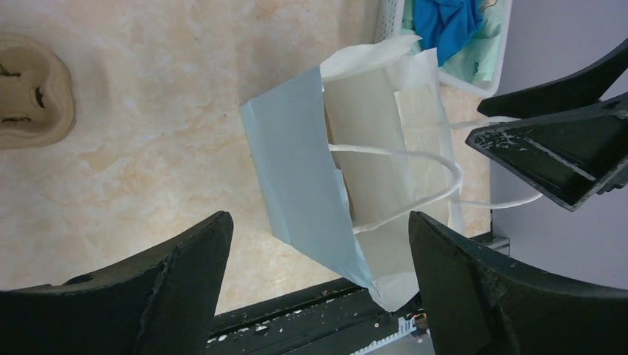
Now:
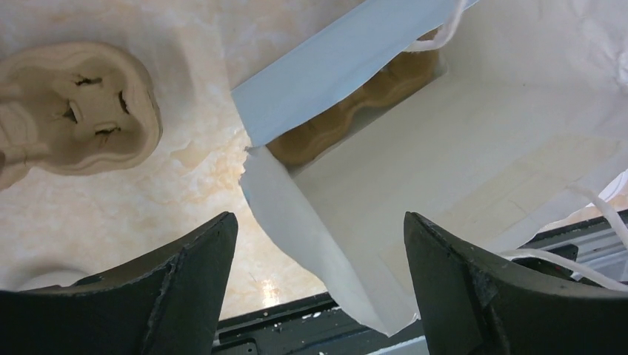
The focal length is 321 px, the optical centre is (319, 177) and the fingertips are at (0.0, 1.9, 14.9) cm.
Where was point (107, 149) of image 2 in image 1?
[15, 128]
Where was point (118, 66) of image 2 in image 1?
[43, 58]
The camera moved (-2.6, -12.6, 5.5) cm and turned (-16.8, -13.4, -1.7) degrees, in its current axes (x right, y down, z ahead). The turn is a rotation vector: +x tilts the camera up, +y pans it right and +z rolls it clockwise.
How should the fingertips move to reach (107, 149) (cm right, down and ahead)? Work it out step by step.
Match in image 1: (15, 128)
Lens distortion: small
With the camera's turn undone = (15, 128) rotated by (16.8, 13.4, 1.7) degrees = (118, 34)
Disparity in y = 34 - 149 = -115 px
Pixels from centre = 34 - 177 = -143 px
Depth = (focal length * move down - pixels from centre * move ahead) / disparity = (321 * (-12.6) - (-143) * 5.5) / (-115) = (-4044.6 - (-786.5)) / (-115) = -3258.1 / (-115) = 28.3 cm
Right of the camera ~ -18.9 cm
Down from the camera ~ -2.5 cm
Offset = (right, down, depth) - fingertips = (-18.9, -2.5, 28.3) - (0.0, 1.9, 14.9) = (-18.9, -4.4, 13.4) cm
Between the fingers? no
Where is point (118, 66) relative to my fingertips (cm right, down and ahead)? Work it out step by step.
Match in image 1: (43, 58)
Lens distortion: small
With the camera's turn undone = (43, 58) rotated by (16.8, 13.4, 1.7) degrees = (128, -42)
Disparity in y = -42 - 66 = -108 px
Pixels from centre = -42 - 177 = -219 px
Depth = (focal length * move down - pixels from centre * move ahead) / disparity = (321 * (-12.6) - (-219) * 5.5) / (-108) = (-4044.6 - (-1204.5)) / (-108) = -2840.1 / (-108) = 26.3 cm
Right of the camera ~ -16.7 cm
Down from the camera ~ -9.2 cm
Offset = (right, down, depth) - fingertips = (-16.7, -9.2, 26.3) - (0.0, 1.9, 14.9) = (-16.7, -11.1, 11.4) cm
Between the fingers? no
